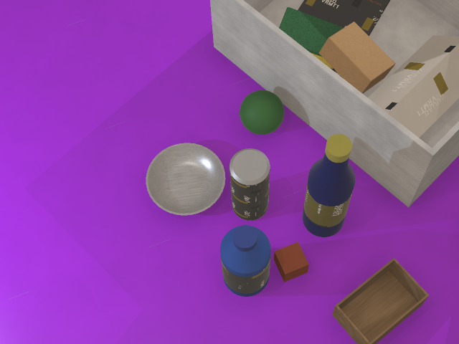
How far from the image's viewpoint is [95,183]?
1.159 m

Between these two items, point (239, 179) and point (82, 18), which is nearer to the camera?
point (239, 179)

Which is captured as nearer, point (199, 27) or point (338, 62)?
point (338, 62)

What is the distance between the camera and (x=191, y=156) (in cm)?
116.2

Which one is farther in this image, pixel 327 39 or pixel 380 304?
pixel 327 39

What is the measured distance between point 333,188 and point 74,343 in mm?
409

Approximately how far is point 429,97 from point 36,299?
0.625 metres

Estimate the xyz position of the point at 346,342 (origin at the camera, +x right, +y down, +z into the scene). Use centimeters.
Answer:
(15.7, 23.0, 104.9)

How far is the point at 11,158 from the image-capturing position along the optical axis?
1181mm

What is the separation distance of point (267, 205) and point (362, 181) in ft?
0.483

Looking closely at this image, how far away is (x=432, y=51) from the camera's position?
1.150 meters

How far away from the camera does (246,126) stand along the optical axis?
1.154 m

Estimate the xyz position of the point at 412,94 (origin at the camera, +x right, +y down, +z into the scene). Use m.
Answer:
(0.258, -0.110, 1.102)

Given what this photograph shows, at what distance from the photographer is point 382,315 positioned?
1.060 m

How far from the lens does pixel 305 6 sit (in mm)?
1268

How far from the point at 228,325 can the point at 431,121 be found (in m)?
0.413

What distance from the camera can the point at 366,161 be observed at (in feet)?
3.703

